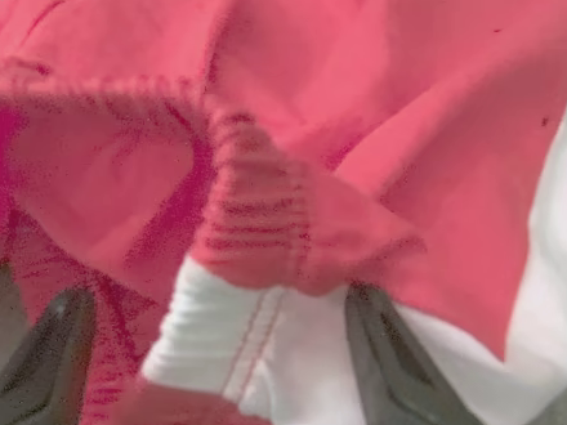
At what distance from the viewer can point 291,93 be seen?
0.525 ft

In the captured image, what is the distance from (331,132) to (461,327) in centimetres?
5.7

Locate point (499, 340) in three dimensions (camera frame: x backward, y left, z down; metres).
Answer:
(-0.117, -0.039, 0.023)

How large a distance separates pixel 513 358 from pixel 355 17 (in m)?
0.115

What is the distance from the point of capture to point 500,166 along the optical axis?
0.516ft

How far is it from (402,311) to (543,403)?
0.106 feet

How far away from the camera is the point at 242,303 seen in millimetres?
94

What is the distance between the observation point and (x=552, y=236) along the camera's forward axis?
0.145 metres

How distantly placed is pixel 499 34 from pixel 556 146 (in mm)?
48

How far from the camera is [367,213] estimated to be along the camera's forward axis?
0.107 metres

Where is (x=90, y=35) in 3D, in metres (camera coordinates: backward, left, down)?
(-0.145, 0.044, -0.041)

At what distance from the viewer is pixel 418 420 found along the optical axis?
7.9 cm

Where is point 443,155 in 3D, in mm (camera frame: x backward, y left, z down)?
(-150, -36, -13)

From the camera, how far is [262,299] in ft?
0.313

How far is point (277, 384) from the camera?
0.100 metres

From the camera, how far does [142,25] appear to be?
153 mm

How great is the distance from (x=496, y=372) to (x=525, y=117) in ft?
0.275
